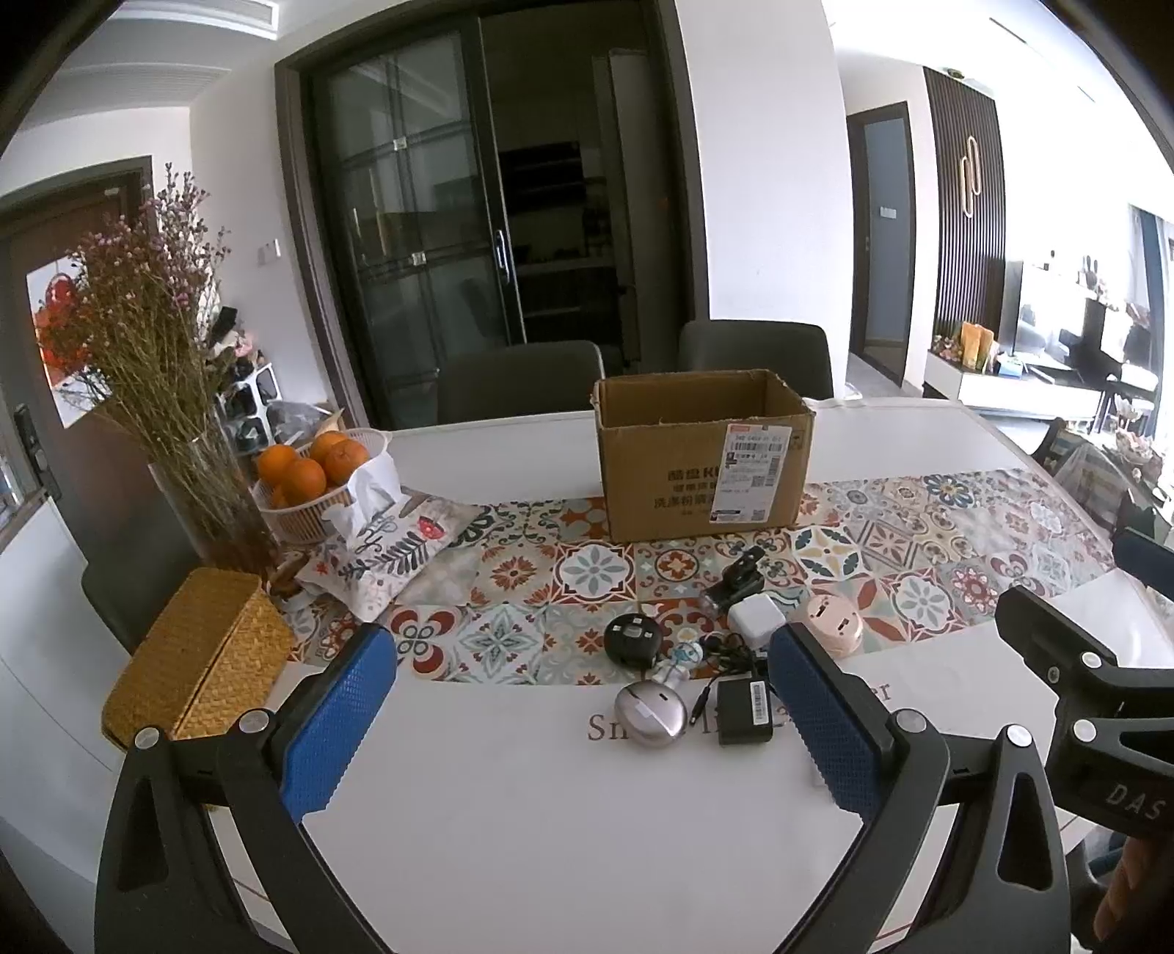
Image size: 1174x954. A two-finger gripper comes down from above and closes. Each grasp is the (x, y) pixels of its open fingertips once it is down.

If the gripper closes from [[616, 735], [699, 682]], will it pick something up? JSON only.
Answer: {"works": true}

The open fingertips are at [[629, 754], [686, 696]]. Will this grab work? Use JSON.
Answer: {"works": true}

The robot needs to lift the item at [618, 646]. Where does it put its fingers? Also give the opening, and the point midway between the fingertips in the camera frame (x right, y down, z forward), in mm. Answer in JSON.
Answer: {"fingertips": [[602, 717], [695, 702]], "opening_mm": 79, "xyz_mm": [56, 176, 345]}

